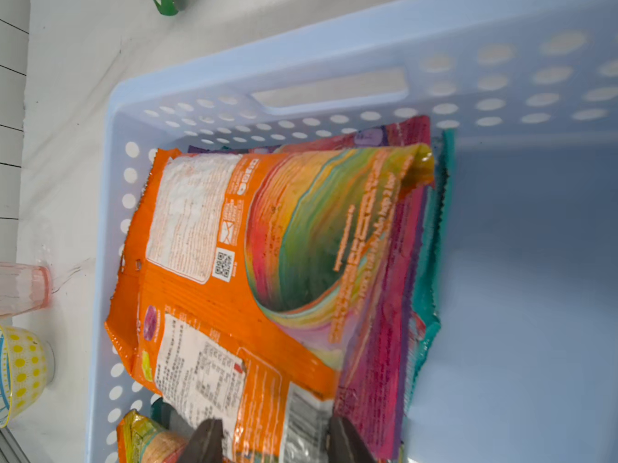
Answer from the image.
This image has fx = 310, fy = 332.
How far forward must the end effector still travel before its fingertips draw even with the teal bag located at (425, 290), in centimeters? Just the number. 5.5
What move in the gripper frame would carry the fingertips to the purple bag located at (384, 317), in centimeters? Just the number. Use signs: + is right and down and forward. [3.9, -2.0, 2.9]
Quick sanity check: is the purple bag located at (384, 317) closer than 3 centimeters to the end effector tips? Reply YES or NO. NO.
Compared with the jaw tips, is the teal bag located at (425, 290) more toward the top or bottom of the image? Top.
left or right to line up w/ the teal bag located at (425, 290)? right
